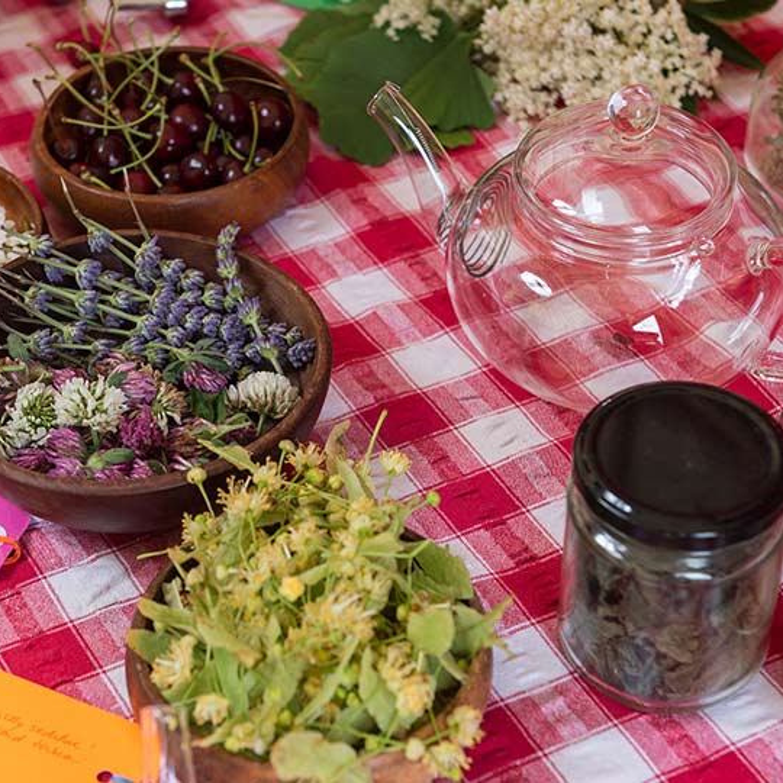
[request] How far apart are the glass teapot @ (x=621, y=254) and the wooden bowl @ (x=132, y=492) in real space, point to point?
1. 41.6 cm
2. 87.8 cm
3. 19.7 cm
[reply] 3.
[request] How far apart are the wooden bowl with lavender @ (x=126, y=374) and the glass jar with black lid @ (x=674, y=543) in real space, point to point?
1. 9.1 cm
2. 14.8 cm
3. 39.4 cm
4. 24.1 cm
[reply] 4.
[request] How far apart are the surface at (x=379, y=208) and the surface at (x=109, y=184) in real space, point to point?
1. 60.2 cm
2. 130.8 cm
3. 12.7 cm
4. 27.7 cm
[reply] 3.
[request] How far apart are the surface at (x=490, y=511) and the surface at (x=541, y=599) in real space, point to point?
1. 5.0 cm
2. 1.9 cm
3. 3.1 cm
4. 1.2 cm
[reply] 1.
[request] Estimate how far from the lens the glass teapot @ (x=621, y=254) is.
1. 83.9 cm
2. 349.5 cm
3. 171.3 cm
4. 713.0 cm
[reply] 1.
[request] Give the depth of the wooden bowl with lavender @ (x=126, y=374) relative to the camera.
1. 34.0 cm
2. 87.4 cm
3. 54.5 cm
[reply] 2.
[request] Estimate the camera's range to the glass jar with black lid @ (x=674, y=543).
1. 72.4 cm
2. 152.2 cm
[reply] 1.
